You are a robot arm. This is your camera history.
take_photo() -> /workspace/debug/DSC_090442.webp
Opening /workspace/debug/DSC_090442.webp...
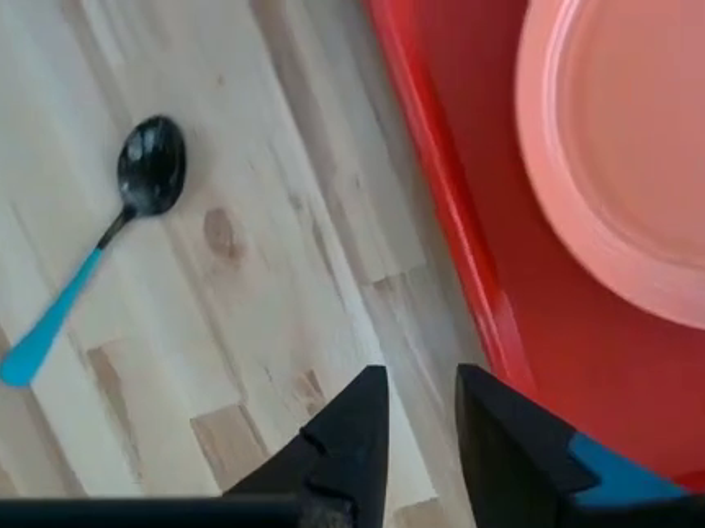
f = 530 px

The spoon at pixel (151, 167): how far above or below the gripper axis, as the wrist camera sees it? 1.9 cm up
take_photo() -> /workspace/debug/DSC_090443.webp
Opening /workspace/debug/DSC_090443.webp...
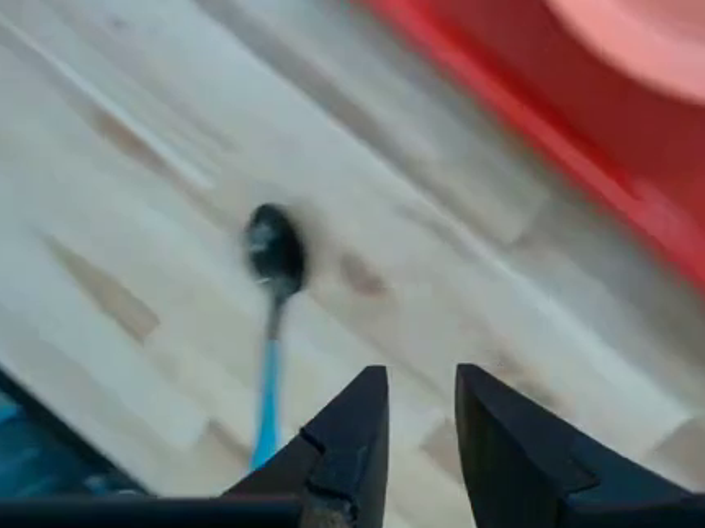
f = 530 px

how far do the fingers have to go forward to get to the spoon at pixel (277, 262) 21.4 cm
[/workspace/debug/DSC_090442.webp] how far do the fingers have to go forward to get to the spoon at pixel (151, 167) 20.1 cm
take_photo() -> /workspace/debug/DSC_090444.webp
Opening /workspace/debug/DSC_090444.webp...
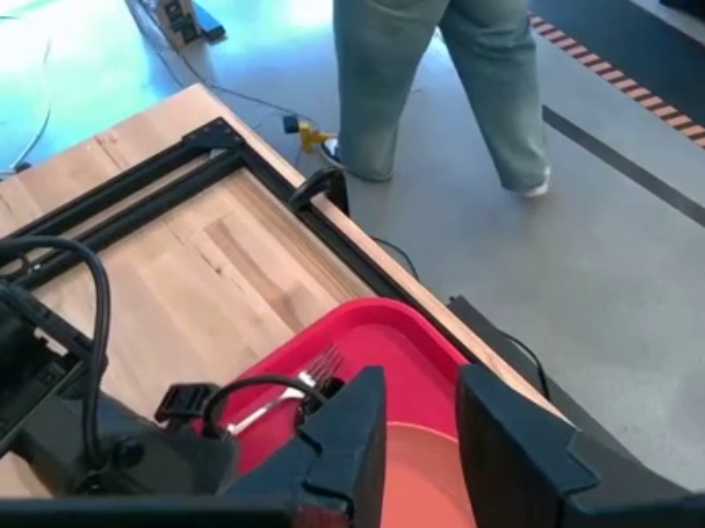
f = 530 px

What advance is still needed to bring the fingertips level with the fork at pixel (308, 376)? 37.1 cm
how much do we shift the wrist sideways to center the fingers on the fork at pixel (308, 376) 7.9 cm left
